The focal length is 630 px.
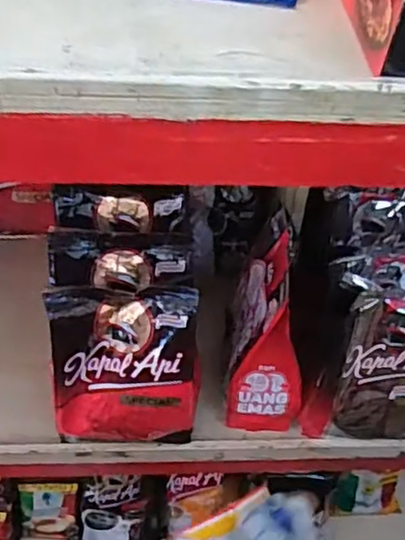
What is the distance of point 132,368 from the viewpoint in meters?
0.540

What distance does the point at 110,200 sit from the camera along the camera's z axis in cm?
61.6

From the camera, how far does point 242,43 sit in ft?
1.226

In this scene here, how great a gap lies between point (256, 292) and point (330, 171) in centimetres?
22.7

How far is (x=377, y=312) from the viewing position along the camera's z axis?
55.1 centimetres

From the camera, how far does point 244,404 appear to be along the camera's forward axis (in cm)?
60.7

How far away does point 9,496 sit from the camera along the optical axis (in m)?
0.864

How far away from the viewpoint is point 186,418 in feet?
1.932

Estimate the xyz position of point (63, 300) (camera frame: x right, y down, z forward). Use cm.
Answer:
(-11.2, 2.6, 50.6)

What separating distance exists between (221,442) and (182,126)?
0.371 metres

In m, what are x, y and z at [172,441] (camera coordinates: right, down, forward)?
(-0.031, 0.174, 0.618)

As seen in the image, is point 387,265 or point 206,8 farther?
point 387,265

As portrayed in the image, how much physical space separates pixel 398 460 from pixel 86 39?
0.527 m

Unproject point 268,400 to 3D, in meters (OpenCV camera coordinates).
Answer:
(0.065, 0.130, 0.604)

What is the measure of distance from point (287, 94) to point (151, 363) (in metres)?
0.274

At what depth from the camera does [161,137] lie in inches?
13.89

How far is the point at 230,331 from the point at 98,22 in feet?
1.192

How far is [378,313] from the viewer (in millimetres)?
552

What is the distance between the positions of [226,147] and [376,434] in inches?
15.14
